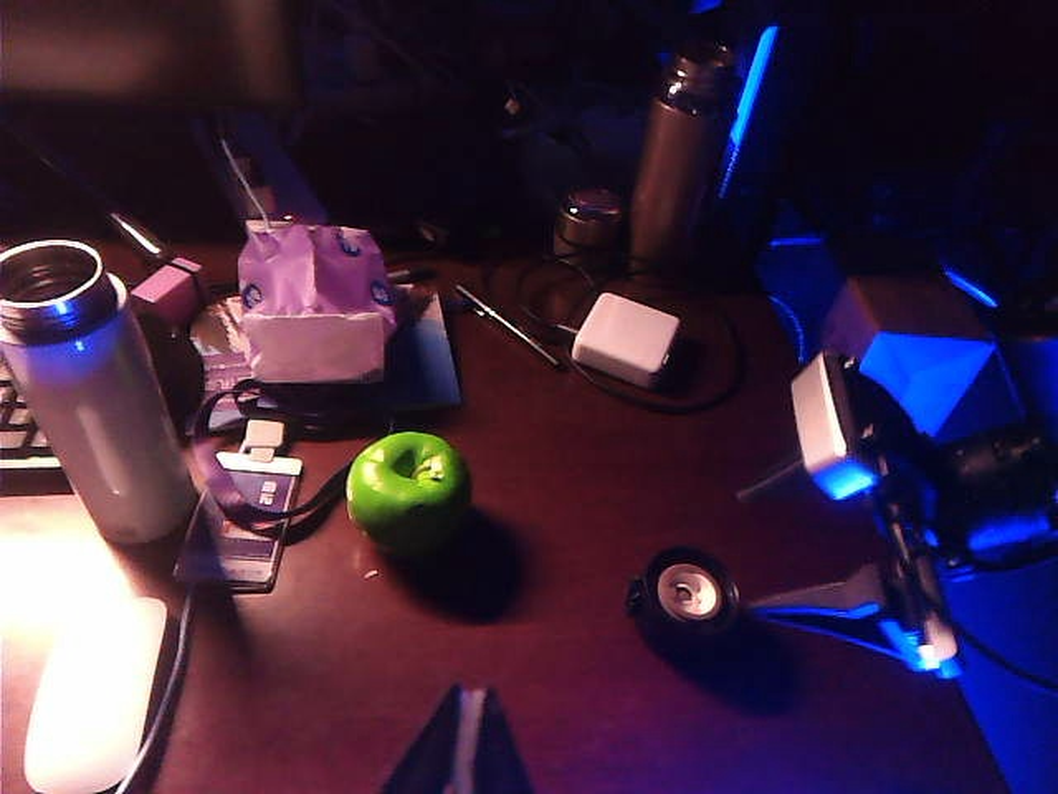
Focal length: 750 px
- Is the width of the green apple above 4 centimetres?
a: Yes
b: No
- a
- camera to the white mouse distance pls
a: 41.7 centimetres
b: 21.4 centimetres
c: 81.2 centimetres
d: 11.0 centimetres
- a
